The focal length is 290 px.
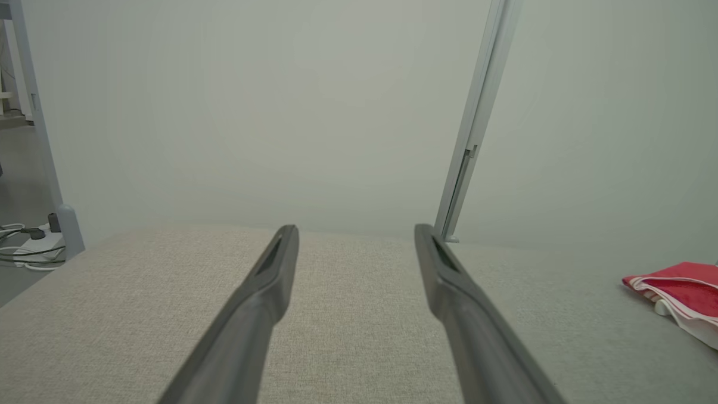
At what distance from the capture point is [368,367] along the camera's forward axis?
0.840 feet

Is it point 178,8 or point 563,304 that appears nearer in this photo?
point 563,304

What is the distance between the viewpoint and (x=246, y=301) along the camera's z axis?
7.5cm

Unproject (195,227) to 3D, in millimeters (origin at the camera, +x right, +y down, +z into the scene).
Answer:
(-266, 42, 479)

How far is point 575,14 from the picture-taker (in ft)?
2.039

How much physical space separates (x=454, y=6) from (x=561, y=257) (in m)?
0.551

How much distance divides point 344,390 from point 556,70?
80.1 centimetres

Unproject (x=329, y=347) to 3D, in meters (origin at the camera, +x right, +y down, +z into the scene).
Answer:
(-0.026, 0.132, 0.271)

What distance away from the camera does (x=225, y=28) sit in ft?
1.907

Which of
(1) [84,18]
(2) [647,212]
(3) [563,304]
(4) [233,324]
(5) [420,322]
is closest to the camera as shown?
(4) [233,324]

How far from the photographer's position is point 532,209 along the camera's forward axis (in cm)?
82.0

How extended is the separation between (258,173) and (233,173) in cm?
5.7

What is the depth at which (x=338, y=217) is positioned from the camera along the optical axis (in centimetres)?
77.5

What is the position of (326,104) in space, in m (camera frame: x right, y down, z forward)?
(-0.074, -0.221, 0.662)

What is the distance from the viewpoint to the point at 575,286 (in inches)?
16.54

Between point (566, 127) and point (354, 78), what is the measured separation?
1.822 feet

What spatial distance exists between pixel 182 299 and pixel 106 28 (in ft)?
1.989

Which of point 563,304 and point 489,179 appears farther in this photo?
point 489,179

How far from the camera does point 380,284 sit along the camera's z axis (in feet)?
1.201

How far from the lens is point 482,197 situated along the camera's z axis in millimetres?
804

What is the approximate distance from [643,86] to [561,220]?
39.5 centimetres

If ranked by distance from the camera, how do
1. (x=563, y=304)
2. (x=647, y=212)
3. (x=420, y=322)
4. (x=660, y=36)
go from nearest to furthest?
(x=420, y=322)
(x=563, y=304)
(x=660, y=36)
(x=647, y=212)
